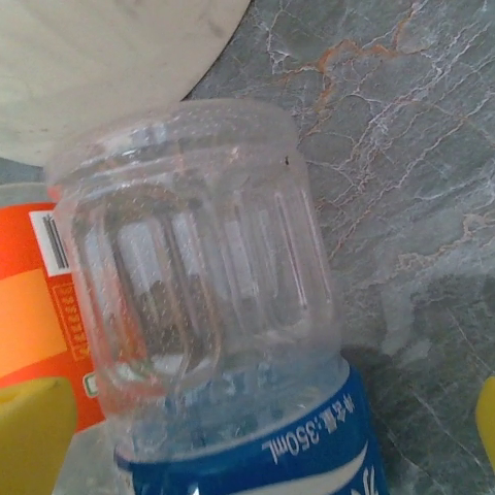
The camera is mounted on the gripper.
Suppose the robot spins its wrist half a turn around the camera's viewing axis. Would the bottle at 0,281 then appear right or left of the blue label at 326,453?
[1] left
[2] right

2

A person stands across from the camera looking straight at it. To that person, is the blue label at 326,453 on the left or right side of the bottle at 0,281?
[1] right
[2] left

2

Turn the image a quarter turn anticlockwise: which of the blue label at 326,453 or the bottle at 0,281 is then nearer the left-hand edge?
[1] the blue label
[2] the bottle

2

